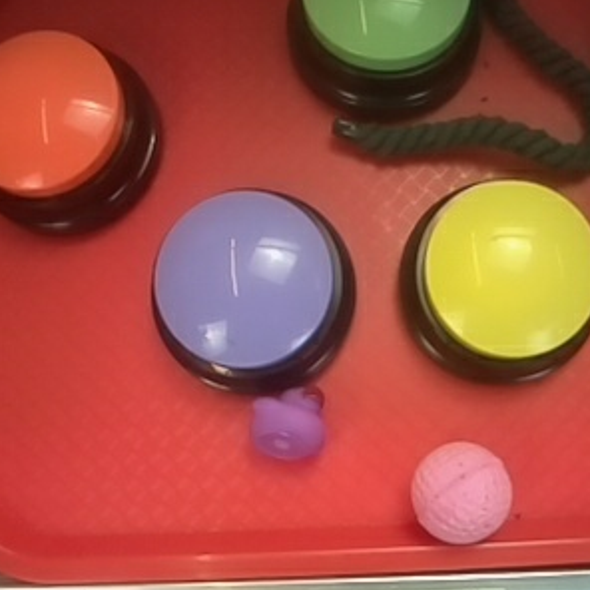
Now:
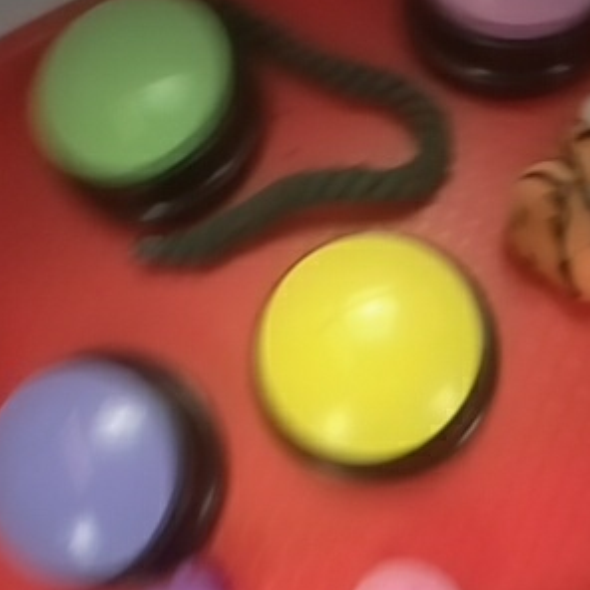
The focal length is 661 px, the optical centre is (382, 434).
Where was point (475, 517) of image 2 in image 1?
[531, 435]
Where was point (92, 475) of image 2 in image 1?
[257, 289]
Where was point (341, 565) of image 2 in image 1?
[415, 436]
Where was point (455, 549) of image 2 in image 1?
[507, 454]
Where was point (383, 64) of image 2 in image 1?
[580, 60]
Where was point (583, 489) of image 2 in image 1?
out of view
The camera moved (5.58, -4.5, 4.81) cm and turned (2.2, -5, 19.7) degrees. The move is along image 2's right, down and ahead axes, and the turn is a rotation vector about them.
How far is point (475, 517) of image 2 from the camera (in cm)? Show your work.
In image 1: (531, 435)
Lens distortion: small
With the camera's turn undone = (531, 435) rotated by (-2.2, 5, -19.7) degrees = (587, 399)
Disparity in y = 399 - 517 = -118 px
Pixels from centre = 399 - 434 = -35 px
Depth = (focal length * move down - pixels from centre * move ahead) / disparity = (661 * (-4.5) - (-35) * 4.81) / (-118) = (-2974.5 - (-168.35)) / (-118) = -2806.15 / (-118) = 23.8 cm
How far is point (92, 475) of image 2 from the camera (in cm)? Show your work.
In image 1: (257, 289)
Lens distortion: small
With the camera's turn undone = (257, 289) rotated by (-2.2, 5, -19.7) degrees = (279, 357)
Disparity in x = 279 - 92 = 187 px
Pixels from centre = 279 - 382 = -103 px
Depth = (focal length * move right - pixels from centre * move ahead) / disparity = (661 * 5.58 - (-103) * 4.81) / 187 = (3688.38 - (-495.43)) / 187 = 4183.81 / 187 = 22.4 cm
